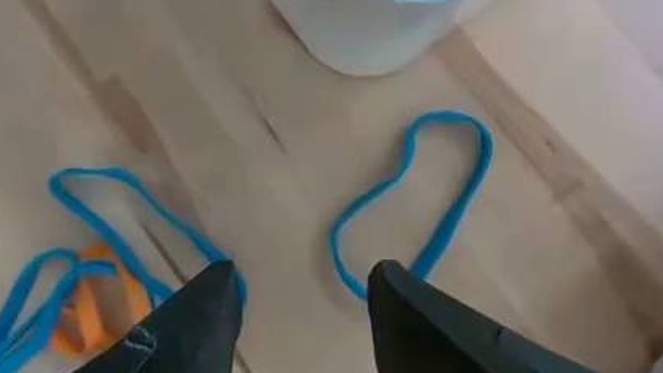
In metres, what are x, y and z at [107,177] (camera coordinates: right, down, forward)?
(-0.079, -0.003, 0.179)

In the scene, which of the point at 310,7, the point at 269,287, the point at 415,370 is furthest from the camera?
the point at 269,287

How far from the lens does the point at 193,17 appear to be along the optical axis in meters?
0.188

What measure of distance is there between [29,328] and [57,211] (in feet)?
0.135

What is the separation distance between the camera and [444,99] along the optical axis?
0.627 ft

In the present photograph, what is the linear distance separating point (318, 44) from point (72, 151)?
0.094m

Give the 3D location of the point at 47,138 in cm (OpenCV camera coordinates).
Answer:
(-10.2, -1.7, 17.9)

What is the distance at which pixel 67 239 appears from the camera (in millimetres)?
176

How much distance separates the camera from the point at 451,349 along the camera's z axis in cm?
7.4

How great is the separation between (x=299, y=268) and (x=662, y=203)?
0.409 feet

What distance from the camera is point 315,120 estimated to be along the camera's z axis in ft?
0.613

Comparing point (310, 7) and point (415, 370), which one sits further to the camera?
point (310, 7)

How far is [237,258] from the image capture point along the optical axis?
0.180 metres

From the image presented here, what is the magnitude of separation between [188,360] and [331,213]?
12.2 centimetres

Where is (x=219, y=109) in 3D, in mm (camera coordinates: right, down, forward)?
(-40, -27, 185)

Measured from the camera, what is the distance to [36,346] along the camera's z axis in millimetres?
167

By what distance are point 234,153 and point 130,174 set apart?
0.037 metres

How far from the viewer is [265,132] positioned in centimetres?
18.5

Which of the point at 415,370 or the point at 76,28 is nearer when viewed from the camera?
the point at 415,370

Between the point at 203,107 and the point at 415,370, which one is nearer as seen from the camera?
the point at 415,370

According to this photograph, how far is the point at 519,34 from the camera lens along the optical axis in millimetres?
196

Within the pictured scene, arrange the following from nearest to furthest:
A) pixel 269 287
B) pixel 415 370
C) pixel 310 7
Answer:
pixel 415 370 < pixel 310 7 < pixel 269 287
